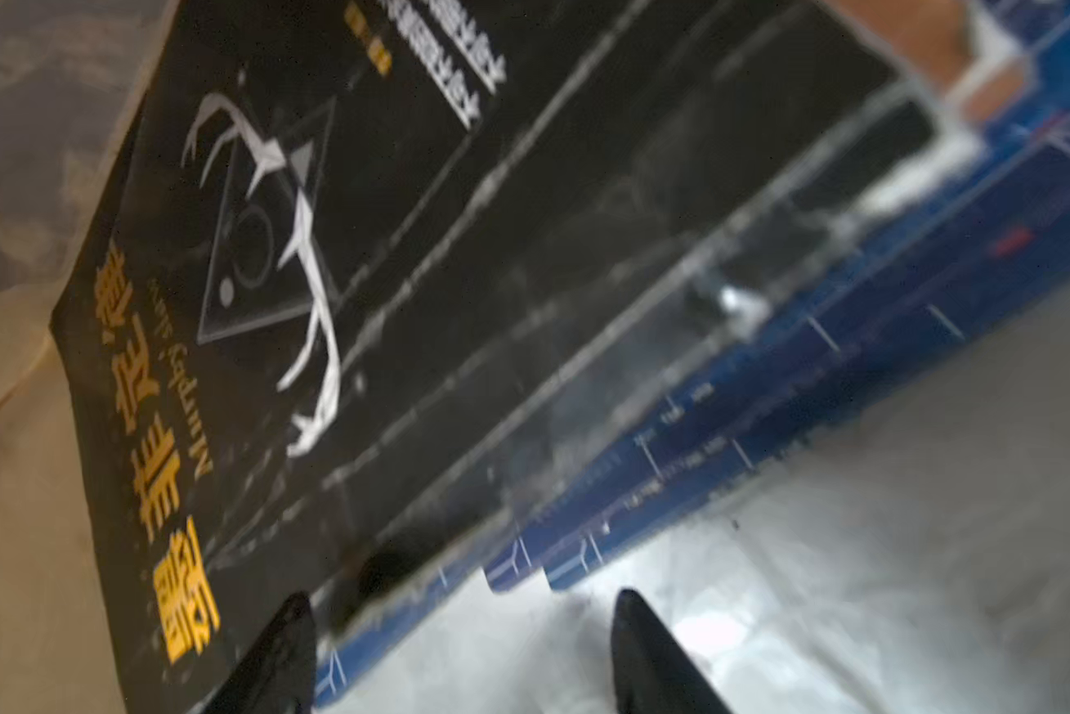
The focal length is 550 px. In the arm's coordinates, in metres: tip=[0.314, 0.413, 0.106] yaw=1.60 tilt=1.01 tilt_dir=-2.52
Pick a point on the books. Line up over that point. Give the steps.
Books: at (452, 204)
Going straight down, the gripper lands at: (466, 622)
Offset right in the image ≈ 0.018 m, ignoring height (the point only appears left of the landing spot because of the viewpoint)
Offset up in the image ≈ 0.060 m
Image right, in the arm's axes = (cos(yaw), sin(yaw)) = (cos(1.60), sin(1.60)) = (-0.029, 1.000)
Image up, in the arm's axes = (-sin(yaw), cos(yaw)) = (-1.000, -0.029)
Move = offset right × image right + offset up × image up = 0.018 × (-0.029, 1.000) + 0.060 × (-1.000, -0.029) = (-0.061, 0.016) m
New position = tip + move = (0.314, 0.413) + (-0.061, 0.016) = (0.253, 0.429) m
Length of the move = √((-0.061)² + 0.016²) = 0.063 m
Lined up already (within 0.02 m)? 0.063 ≥ 0.02, so no
